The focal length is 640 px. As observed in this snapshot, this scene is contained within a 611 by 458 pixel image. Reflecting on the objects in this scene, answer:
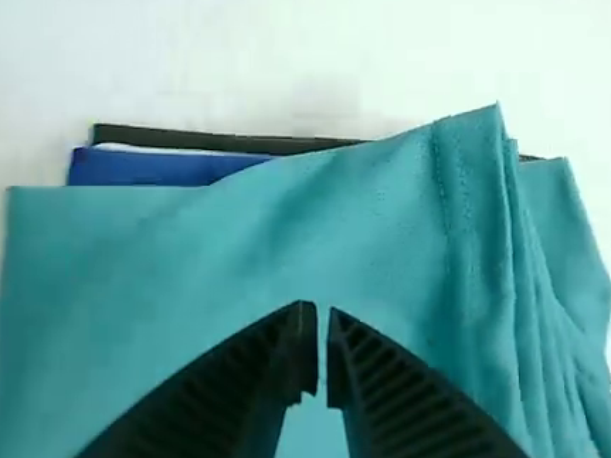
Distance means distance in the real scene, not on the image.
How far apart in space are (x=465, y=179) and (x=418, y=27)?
8.3cm

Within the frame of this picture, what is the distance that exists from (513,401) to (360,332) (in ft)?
0.355

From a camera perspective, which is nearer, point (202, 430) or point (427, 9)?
point (202, 430)

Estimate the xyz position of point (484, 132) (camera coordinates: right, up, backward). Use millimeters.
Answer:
(64, 34, -224)

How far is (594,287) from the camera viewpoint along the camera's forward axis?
0.807 feet

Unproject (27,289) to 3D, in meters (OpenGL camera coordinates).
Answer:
(-0.083, -0.018, -0.200)

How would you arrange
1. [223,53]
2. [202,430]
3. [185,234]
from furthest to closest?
[223,53] > [185,234] > [202,430]

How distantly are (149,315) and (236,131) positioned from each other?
0.087 metres

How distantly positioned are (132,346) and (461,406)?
0.417ft

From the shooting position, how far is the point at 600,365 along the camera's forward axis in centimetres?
24.2

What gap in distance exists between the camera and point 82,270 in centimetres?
20.2

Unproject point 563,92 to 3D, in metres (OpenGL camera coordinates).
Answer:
(0.113, 0.060, -0.273)

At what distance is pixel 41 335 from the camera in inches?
7.80

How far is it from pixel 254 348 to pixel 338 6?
0.629 ft

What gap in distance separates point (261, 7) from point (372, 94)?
2.26 inches

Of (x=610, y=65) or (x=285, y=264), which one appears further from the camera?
(x=610, y=65)

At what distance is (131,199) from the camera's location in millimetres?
207

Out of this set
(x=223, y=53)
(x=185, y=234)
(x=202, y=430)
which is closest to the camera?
(x=202, y=430)

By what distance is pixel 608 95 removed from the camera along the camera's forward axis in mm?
275

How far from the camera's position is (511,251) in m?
0.218

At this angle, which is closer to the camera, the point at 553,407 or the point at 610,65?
the point at 553,407

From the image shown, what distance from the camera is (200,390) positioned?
10.5 centimetres

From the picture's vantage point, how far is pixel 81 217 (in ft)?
0.669
